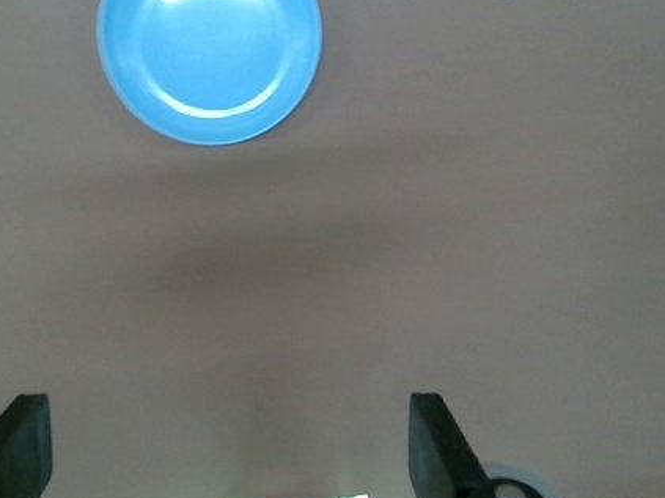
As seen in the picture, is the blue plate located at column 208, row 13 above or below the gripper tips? The blue plate located at column 208, row 13 appears above the gripper tips in the picture.
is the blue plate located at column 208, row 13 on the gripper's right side No.
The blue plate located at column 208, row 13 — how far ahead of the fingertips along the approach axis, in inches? Roughly 16.1 in ahead of the tips.
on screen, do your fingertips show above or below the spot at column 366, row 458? The fingertips appear above the spot at column 366, row 458 in the picture.
